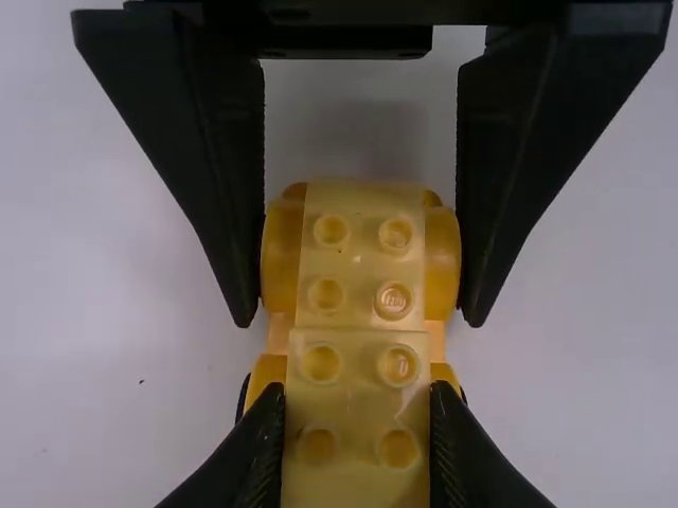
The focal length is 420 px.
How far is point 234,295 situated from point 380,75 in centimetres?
10.7

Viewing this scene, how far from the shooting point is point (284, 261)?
10.8 cm

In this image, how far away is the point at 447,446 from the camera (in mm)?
69

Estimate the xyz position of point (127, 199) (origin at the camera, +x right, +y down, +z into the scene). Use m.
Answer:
(-0.081, -0.021, 0.150)

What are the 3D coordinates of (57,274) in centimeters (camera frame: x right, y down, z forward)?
(-10.2, 0.6, 14.3)

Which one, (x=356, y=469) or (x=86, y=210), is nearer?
(x=356, y=469)

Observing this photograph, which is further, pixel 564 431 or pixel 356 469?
pixel 564 431

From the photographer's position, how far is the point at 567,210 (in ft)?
0.487

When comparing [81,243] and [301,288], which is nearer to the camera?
[301,288]

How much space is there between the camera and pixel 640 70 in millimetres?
73

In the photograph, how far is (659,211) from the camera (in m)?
0.148

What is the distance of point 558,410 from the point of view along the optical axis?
0.131 m

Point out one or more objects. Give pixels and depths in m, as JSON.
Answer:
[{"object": "pale brick", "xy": [357, 423], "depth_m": 0.088}]

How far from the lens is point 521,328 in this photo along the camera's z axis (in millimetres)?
138

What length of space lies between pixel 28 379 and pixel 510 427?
6.18 inches

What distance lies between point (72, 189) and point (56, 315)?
47 millimetres

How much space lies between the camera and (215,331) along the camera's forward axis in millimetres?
138

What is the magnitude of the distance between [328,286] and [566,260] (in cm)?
9.2
